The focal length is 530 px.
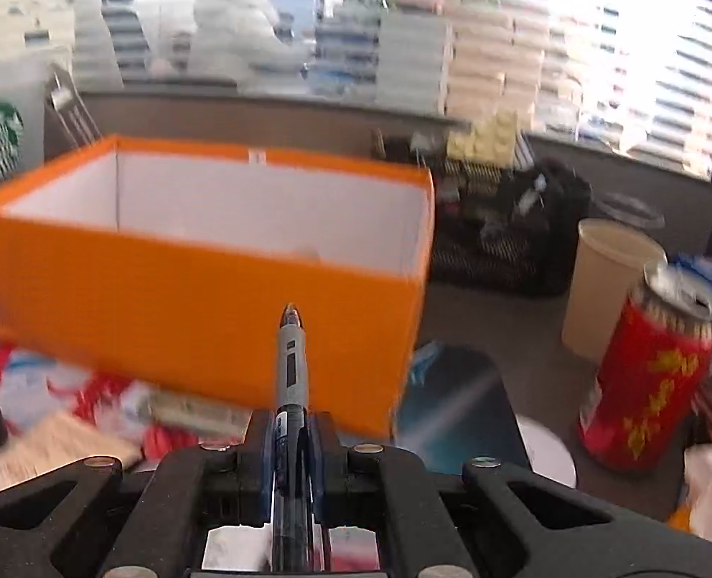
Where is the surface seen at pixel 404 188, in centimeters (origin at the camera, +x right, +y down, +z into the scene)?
(4.0, -8.0, 42.7)

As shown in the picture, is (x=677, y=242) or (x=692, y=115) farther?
(x=677, y=242)

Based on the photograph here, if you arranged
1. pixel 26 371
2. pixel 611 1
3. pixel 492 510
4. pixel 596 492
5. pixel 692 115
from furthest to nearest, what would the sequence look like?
pixel 692 115 → pixel 611 1 → pixel 26 371 → pixel 596 492 → pixel 492 510

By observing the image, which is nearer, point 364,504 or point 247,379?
point 364,504

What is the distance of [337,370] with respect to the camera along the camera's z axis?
0.897 ft

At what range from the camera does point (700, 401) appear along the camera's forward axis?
1.078 ft

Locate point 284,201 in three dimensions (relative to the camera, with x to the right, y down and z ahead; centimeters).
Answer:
(-5.9, -7.4, 44.6)

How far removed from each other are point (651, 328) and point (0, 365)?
0.401 metres

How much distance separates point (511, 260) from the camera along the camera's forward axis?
48.0cm

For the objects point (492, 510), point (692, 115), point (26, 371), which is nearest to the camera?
point (492, 510)

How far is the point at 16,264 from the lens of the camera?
0.280 m

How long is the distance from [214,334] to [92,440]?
0.290 ft

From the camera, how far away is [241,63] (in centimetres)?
52.5

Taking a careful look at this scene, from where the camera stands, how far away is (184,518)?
0.219ft

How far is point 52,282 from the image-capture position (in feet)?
0.918

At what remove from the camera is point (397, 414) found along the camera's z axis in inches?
12.57

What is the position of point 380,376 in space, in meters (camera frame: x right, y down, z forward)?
(0.013, 0.044, 0.273)

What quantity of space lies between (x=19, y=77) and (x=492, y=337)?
1.548 ft

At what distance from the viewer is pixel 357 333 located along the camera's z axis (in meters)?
0.263

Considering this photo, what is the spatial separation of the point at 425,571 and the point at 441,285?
17.21 inches

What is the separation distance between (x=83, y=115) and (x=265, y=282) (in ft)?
1.134

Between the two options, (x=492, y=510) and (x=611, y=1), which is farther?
(x=611, y=1)

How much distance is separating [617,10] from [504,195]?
9.93 inches
